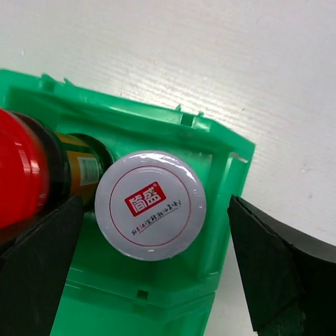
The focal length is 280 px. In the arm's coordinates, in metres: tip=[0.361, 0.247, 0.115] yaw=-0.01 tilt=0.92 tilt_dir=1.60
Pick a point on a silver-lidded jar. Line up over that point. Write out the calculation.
Silver-lidded jar: at (150, 205)
Spot straight below the gripper: (155, 202)
Gap right in the image ≈ -0.002 m
Gap up in the image ≈ -0.001 m
Image right, in the arm's axes = (cos(yaw), sin(yaw)) = (cos(-0.01), sin(-0.01)) = (1.000, -0.010)
Image up, in the arm's axes = (-sin(yaw), cos(yaw)) = (0.010, 1.000)
Move = gap right × image right + gap up × image up = -0.002 × (1.000, -0.010) + (-0.001) × (0.010, 1.000) = (-0.002, -0.001) m
Target = tip + move = (0.361, 0.247) + (-0.002, -0.001) = (0.359, 0.246) m
Length of the move = √((-0.002)² + (-0.001)²) = 0.002 m
Lined up to begin with (within 0.02 m)? 0.002 < 0.02, so yes
